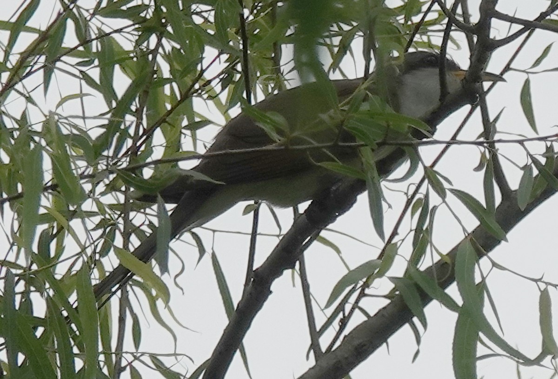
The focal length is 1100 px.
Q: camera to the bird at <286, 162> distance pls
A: about 72 centimetres
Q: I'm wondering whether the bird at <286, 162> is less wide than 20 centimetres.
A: yep
